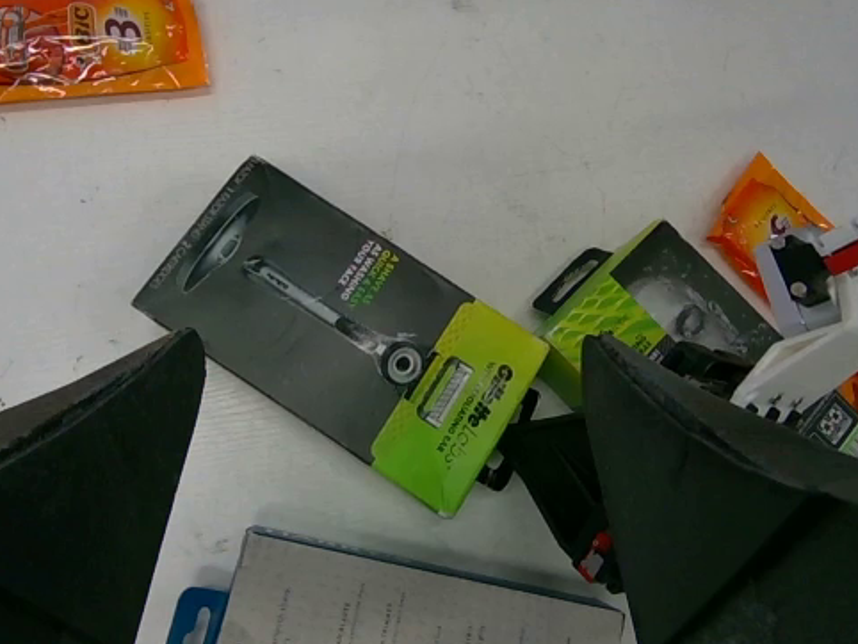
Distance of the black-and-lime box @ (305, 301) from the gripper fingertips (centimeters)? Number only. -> 19.6
